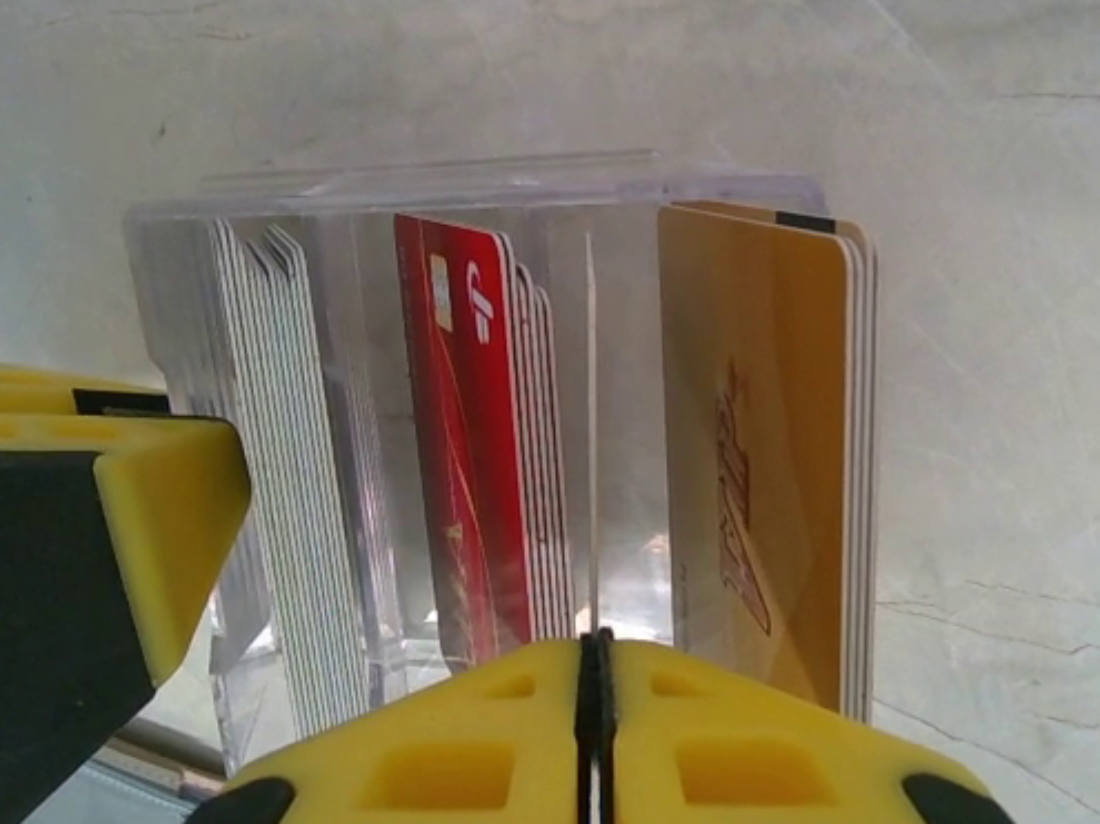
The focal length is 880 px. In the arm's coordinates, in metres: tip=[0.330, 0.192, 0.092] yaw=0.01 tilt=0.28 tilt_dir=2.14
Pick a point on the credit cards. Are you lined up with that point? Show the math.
Credit cards: pixel (463, 420)
Where the gripper would land: (654, 447)
Gap right in the image ~ -0.025 m
Gap up in the image ~ 0.018 m
Image right, in the arm's axes = (cos(yaw), sin(yaw)) = (cos(0.01), sin(0.01)) = (1.000, 0.010)
Image up, in the arm's axes = (-sin(yaw), cos(yaw)) = (-0.010, 1.000)
Move = gap right * image right + gap up * image up = -0.025 * (1.000, 0.010) + 0.018 * (-0.010, 1.000) = (-0.025, 0.018) m
New position = tip + move = (0.330, 0.192) + (-0.025, 0.018) = (0.305, 0.210) m
Length of the move = sqrt((-0.025)**2 + 0.018**2) = 0.031 m
Lined up (within 0.02 m)? 0.031 >= 0.02, so no
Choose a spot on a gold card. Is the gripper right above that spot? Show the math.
Gold card: pixel (758, 443)
Where the gripper would land: (654, 447)
Gap right in the image ~ 0.017 m
Gap up in the image ~ 0.021 m
Image right, in the arm's axes = (cos(yaw), sin(yaw)) = (cos(0.01), sin(0.01)) = (1.000, 0.010)
Image up, in the arm's axes = (-sin(yaw), cos(yaw)) = (-0.010, 1.000)
Move = gap right * image right + gap up * image up = 0.017 * (1.000, 0.010) + 0.021 * (-0.010, 1.000) = (0.017, 0.021) m
New position = tip + move = (0.330, 0.192) + (0.017, 0.021) = (0.347, 0.213) m
Length of the move = sqrt(0.017**2 + 0.021**2) = 0.027 m
Lined up (within 0.02 m)? 0.027 >= 0.02, so no
